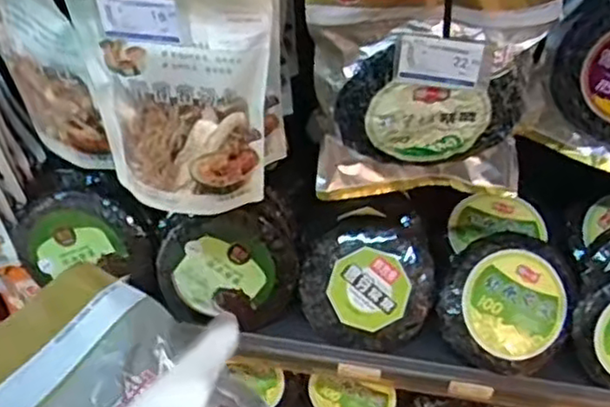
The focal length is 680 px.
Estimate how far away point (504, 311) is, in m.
1.023
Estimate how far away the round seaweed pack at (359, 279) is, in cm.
106.2
